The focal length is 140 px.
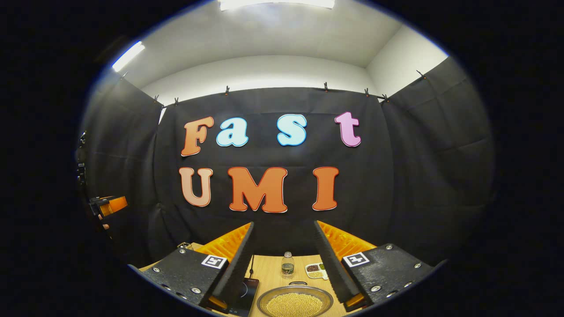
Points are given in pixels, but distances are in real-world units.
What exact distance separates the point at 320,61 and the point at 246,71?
3.256 ft

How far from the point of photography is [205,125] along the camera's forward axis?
0.919 m

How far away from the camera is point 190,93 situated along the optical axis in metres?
1.179

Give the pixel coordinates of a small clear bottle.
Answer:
[287, 265]

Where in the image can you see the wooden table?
(268, 275)

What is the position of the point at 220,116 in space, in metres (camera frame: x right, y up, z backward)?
(-0.459, 0.382, -0.931)

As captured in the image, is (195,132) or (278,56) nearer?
(195,132)

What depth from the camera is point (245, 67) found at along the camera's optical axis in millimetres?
1252

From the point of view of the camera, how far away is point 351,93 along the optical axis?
0.905 metres

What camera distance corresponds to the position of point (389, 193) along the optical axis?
0.768 metres

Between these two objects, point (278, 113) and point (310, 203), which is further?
point (278, 113)

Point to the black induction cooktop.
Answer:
(244, 293)

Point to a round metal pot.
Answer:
(294, 303)

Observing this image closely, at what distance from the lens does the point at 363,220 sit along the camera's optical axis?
0.783m

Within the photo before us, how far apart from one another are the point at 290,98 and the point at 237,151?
1.883 ft

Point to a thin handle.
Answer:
(297, 282)

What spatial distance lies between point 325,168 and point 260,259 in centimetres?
77.5

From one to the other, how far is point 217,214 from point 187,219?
31.7cm

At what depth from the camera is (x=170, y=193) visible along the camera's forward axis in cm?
83.4

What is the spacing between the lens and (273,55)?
4.429 ft

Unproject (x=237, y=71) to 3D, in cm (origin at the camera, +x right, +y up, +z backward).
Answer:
(-51.0, 119.0, -123.9)

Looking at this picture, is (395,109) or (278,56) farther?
(278,56)
